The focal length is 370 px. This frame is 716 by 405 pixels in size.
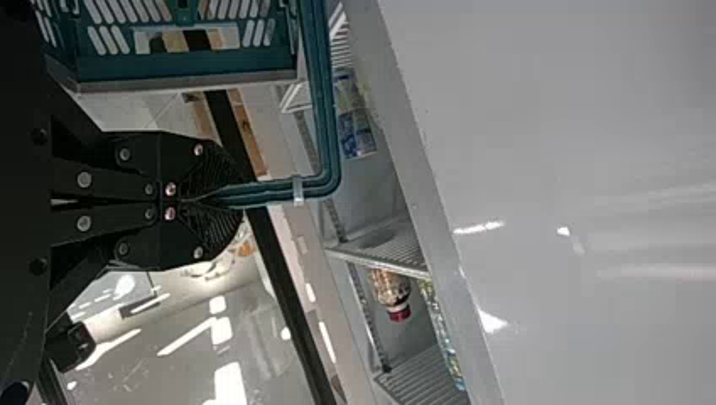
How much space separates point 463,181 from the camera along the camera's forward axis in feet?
0.78

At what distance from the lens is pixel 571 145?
278mm

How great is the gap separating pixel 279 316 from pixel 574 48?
0.72 m

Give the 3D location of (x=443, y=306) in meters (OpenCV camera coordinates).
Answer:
(0.061, 0.075, 0.260)

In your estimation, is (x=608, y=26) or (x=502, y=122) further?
(x=608, y=26)

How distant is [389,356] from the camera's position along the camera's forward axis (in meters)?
0.77

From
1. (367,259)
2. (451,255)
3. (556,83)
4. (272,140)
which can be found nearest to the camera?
(451,255)

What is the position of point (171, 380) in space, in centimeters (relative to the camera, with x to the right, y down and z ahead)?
(-38.5, 37.1, 74.8)

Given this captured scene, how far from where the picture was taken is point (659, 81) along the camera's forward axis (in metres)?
0.32

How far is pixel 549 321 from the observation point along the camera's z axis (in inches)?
10.32

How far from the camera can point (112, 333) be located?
726 mm

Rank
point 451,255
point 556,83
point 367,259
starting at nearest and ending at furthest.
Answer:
point 451,255 → point 556,83 → point 367,259

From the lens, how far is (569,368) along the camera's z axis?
0.27 metres

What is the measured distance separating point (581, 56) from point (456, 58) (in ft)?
0.40

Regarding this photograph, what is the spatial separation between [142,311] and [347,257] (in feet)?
1.54

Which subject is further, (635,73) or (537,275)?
(635,73)

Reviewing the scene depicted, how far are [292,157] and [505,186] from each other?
54.0cm

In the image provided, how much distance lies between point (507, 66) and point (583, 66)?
3.14 inches

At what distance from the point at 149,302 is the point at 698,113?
89.8cm

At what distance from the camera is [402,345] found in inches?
30.77

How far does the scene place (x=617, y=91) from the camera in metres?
0.30

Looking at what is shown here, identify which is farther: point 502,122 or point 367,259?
point 367,259

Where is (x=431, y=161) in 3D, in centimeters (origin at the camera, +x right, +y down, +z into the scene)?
(4.6, -2.5, 22.8)
